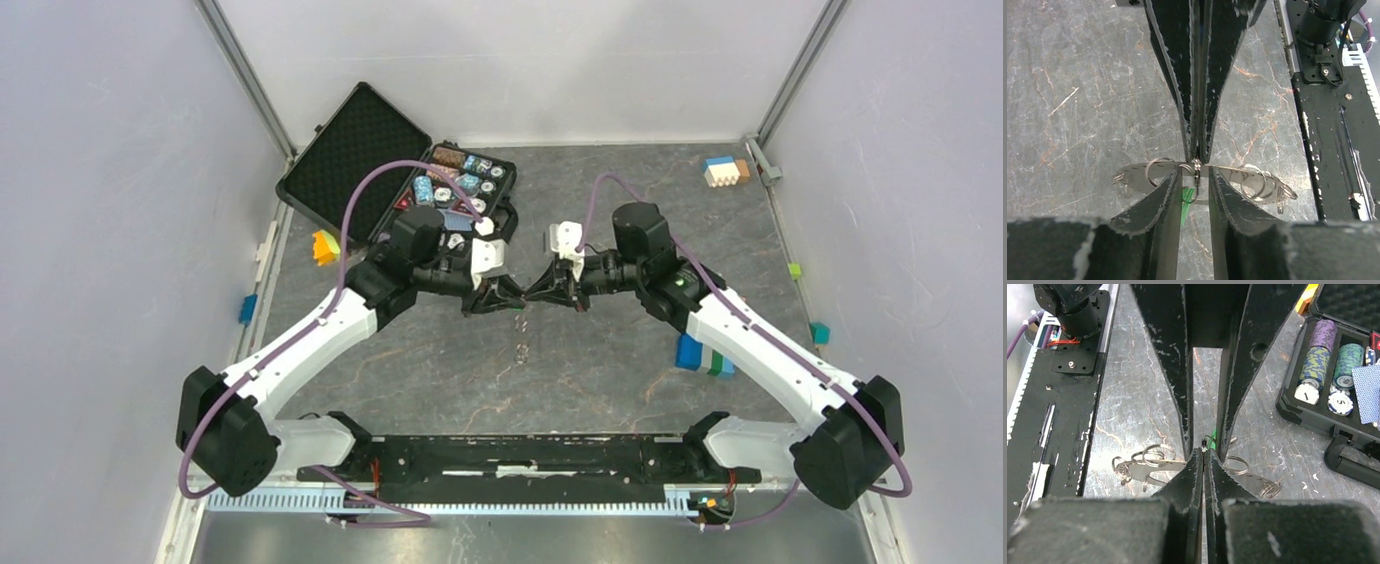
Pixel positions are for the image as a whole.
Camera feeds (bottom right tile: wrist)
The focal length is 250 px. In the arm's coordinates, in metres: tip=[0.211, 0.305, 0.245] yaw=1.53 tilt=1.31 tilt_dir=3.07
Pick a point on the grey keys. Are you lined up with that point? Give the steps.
Grey keys: at (1156, 462)
Going straight down, the gripper lands at: (1189, 503)
Error right in the image ≈ -0.050 m
Error up in the image ≈ 0.057 m
Image right, in the arm's axes = (cos(yaw), sin(yaw)) = (cos(1.53), sin(1.53)) = (0.041, 0.999)
Image up, in the arm's axes = (-sin(yaw), cos(yaw)) = (-0.999, 0.041)
Move = error right * image right + error up * image up = -0.050 * (0.041, 0.999) + 0.057 * (-0.999, 0.041) = (-0.059, -0.048) m
Target = tip + move = (0.211, 0.305) + (-0.059, -0.048) = (0.152, 0.257) m
Length of the move = sqrt((-0.059)^2 + (-0.048)^2) = 0.076 m
Lined up (within 0.02 m)? 0.076 >= 0.02, so no
